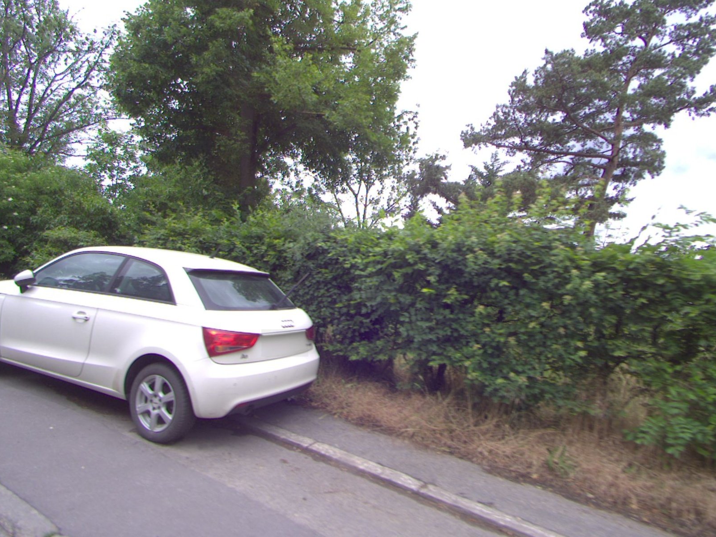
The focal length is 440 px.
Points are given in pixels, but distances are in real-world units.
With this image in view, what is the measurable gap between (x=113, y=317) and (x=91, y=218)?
9.87m

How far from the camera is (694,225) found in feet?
10.7

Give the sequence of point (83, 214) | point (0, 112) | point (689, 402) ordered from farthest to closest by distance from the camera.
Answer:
point (0, 112), point (83, 214), point (689, 402)

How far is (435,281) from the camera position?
4134mm

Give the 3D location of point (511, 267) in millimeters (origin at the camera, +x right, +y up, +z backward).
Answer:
(1411, 6, -3983)

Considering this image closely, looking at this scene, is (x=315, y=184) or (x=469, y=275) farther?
(x=315, y=184)

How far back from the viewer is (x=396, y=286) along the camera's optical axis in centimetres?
460

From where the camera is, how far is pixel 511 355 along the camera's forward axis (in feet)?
12.7

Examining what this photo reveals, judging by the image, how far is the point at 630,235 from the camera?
4.00m

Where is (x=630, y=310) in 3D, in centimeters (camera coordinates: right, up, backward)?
(219, -32, -340)

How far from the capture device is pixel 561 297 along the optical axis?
3.67 metres

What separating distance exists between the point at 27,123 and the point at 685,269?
25.3m

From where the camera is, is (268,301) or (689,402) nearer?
(689,402)

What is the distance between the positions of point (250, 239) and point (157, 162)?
609 centimetres

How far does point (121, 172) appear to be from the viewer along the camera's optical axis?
57.7 feet

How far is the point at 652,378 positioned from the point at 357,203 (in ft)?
50.6

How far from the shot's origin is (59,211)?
11916 millimetres

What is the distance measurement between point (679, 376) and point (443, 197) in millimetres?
10605

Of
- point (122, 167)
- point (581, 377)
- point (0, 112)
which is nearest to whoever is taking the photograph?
point (581, 377)

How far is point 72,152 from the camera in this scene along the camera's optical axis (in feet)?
73.3

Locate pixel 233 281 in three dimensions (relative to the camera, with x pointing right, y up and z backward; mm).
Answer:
(-1122, -113, -4090)

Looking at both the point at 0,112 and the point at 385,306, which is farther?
the point at 0,112

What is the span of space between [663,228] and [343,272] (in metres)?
3.10
